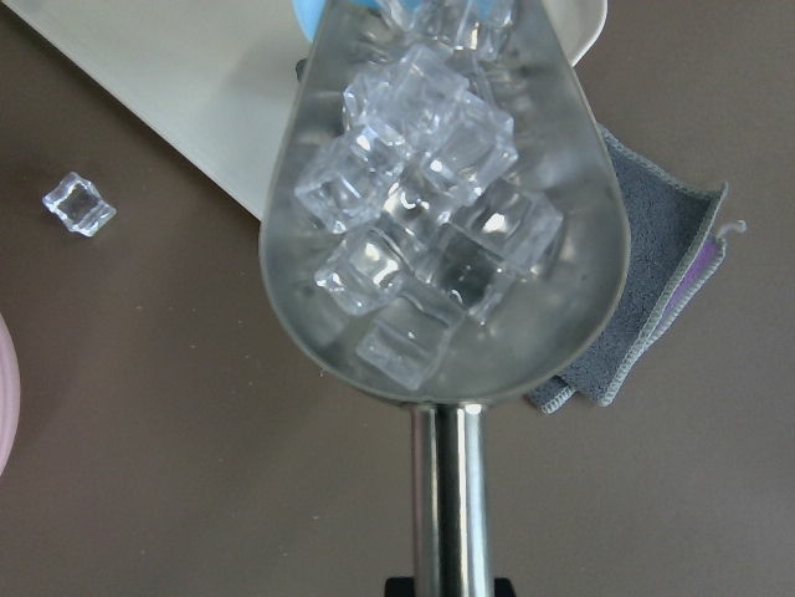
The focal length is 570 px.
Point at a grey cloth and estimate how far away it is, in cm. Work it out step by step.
Location: (677, 251)
Endpoints: (605, 405), (668, 175)
Size in pixels = √((668 − 605)² + (405 − 175)²) = 238 px
Physical size ≈ 13.0 cm
Depth = focal length × physical size / size in pixels = 570 × 13.0 / 238 = 31.1 cm
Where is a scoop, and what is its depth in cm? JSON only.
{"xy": [555, 311], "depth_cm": 17.1}
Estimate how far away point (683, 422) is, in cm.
30.6
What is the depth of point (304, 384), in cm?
30.8
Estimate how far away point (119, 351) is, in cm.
30.8
